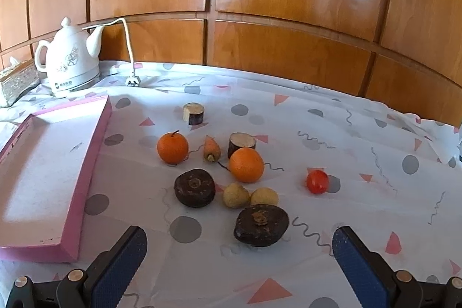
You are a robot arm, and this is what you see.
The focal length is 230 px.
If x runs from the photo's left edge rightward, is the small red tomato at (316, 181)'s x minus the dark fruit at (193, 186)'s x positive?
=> Yes.
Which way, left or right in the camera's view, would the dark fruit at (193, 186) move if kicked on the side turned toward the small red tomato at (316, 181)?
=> Left.
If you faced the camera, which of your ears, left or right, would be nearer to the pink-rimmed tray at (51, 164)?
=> Right.
